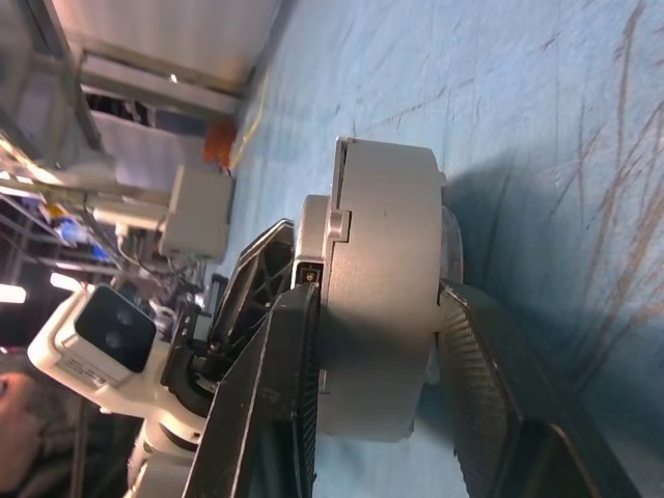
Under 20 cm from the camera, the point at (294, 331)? Yes.
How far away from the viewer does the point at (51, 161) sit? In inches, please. Approximately 34.1 in.
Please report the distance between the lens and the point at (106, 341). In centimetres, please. Approximately 18.6 cm.
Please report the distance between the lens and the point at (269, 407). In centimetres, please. Approximately 6.2 cm.
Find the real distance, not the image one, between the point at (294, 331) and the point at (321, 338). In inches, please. Approximately 0.7 in.
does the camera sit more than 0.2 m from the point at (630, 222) No.
